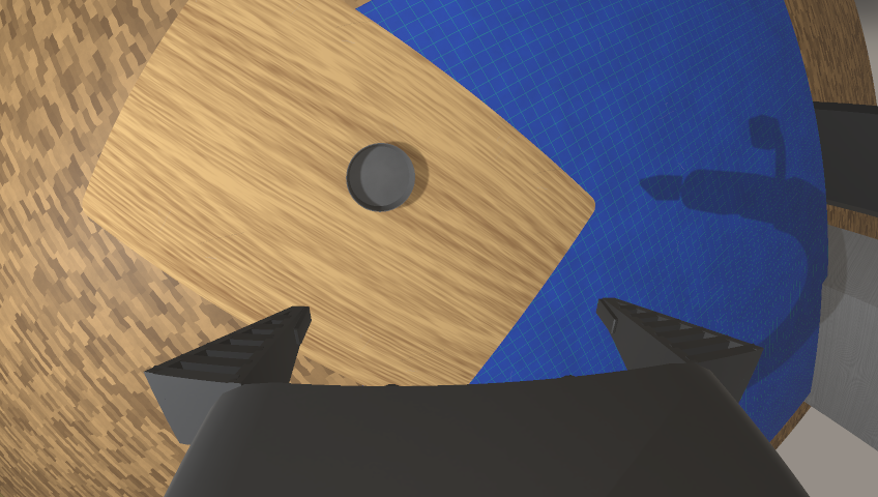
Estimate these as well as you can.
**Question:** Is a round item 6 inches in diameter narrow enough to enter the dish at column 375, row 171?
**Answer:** No

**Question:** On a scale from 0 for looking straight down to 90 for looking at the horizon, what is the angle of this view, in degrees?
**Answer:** Approximately 20°

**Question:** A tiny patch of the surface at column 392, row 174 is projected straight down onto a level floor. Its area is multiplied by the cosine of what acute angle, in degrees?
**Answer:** Approximately 0°

